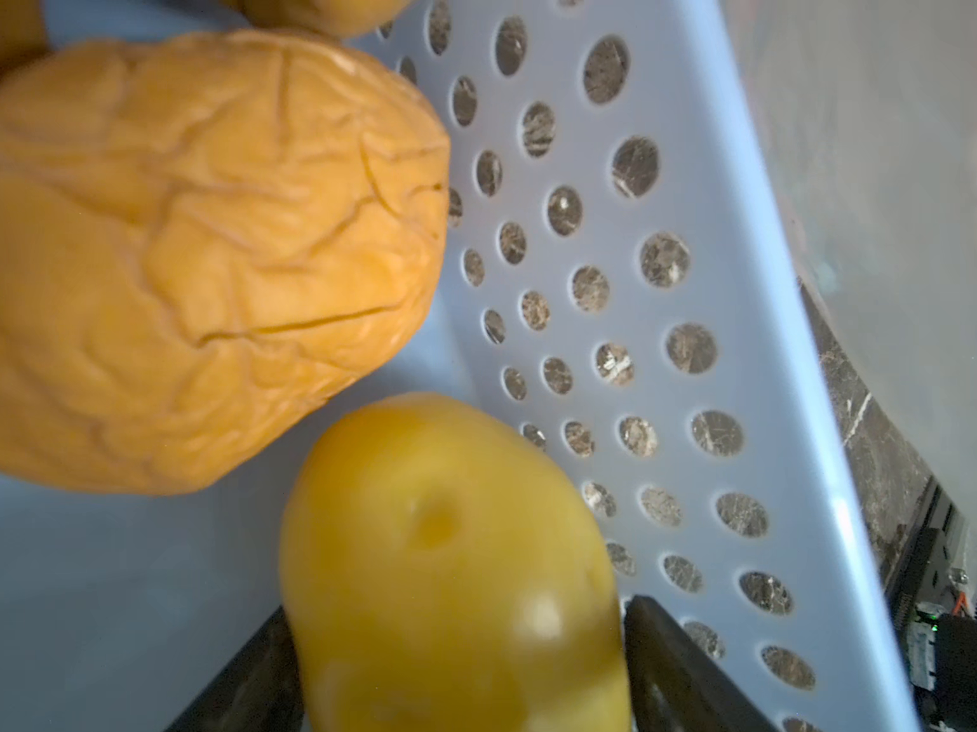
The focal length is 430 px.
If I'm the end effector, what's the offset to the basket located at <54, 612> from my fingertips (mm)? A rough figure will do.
left: 74; up: 19; back: 12

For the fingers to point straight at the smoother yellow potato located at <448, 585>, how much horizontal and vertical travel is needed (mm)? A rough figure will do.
left: 3; up: 31

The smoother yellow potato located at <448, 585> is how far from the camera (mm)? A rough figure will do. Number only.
67

